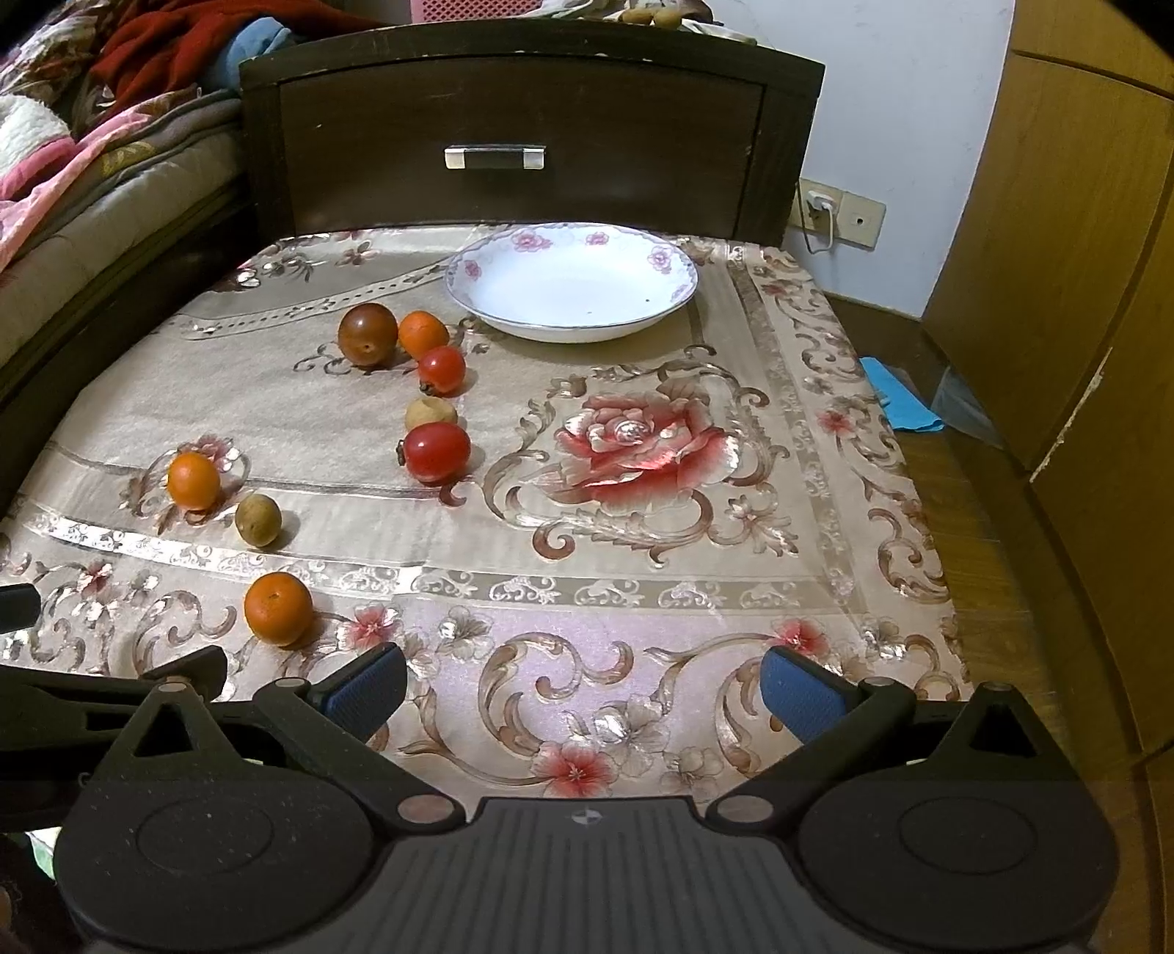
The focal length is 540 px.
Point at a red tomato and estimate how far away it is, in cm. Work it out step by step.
Position in the image: (434, 452)
Opposite edges: (412, 475), (459, 427)
Span in pixels = √((459 - 412)² + (475 - 427)²) = 67 px
Physical span ≈ 3.3 cm
Distance from the camera = focal length · physical span / span in pixels = 540 · 3.3 / 67 = 26.6 cm
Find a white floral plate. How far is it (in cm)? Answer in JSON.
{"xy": [569, 282], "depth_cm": 39.6}
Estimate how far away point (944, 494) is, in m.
0.697
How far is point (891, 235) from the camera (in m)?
0.756
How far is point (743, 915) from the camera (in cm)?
4.0
